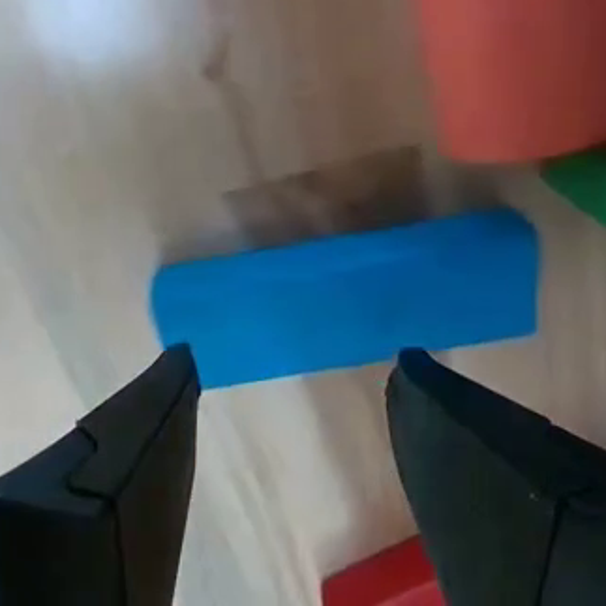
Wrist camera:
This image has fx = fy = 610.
[request] Give me the width of the blue bar block at (x=321, y=304), please.
[reply] 3cm
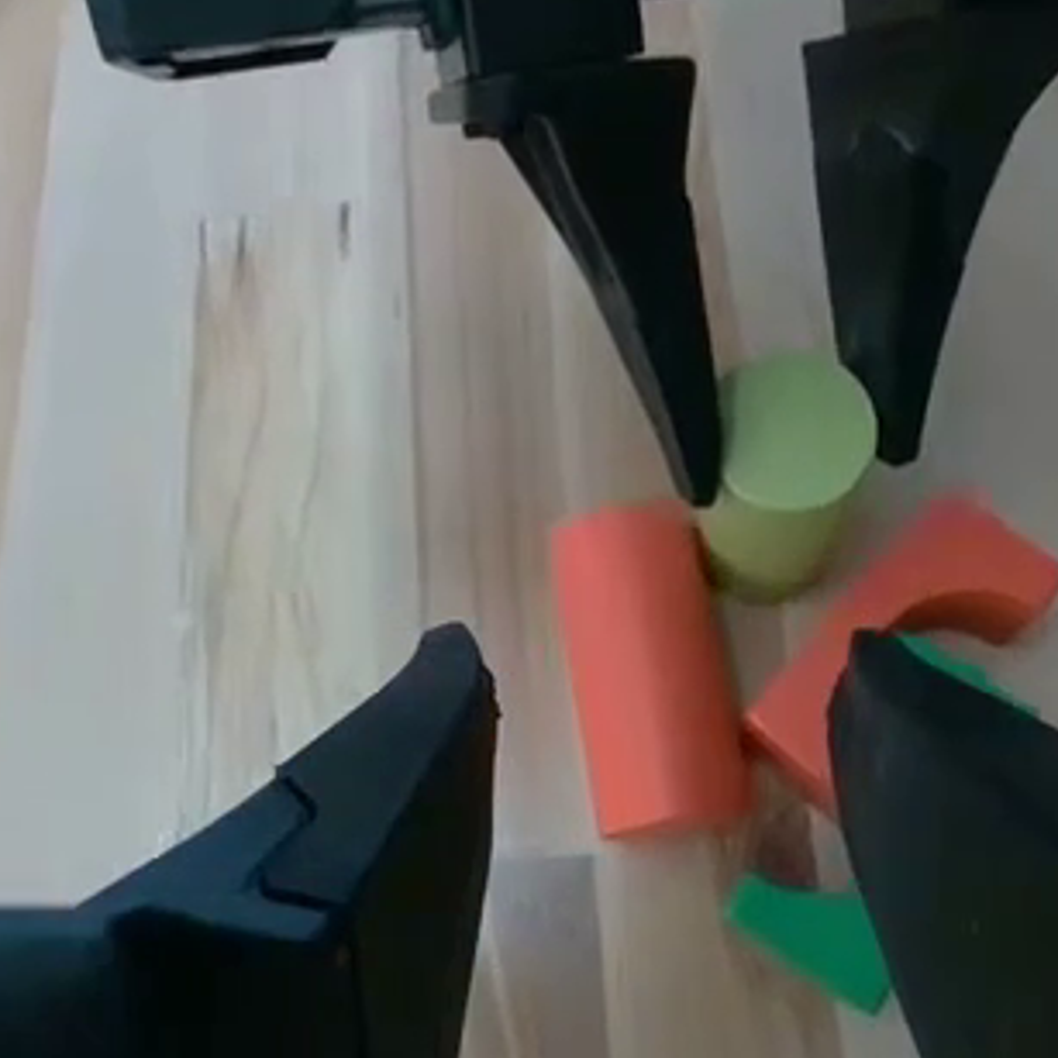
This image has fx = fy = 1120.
[request] Give me the width of the orange cylinder at (x=639, y=635), please.
[reply] 3cm
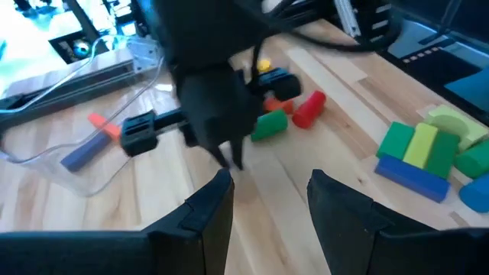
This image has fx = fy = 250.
[request] Give me the width of the red cylinder at (x=309, y=110), please.
[reply] 3cm
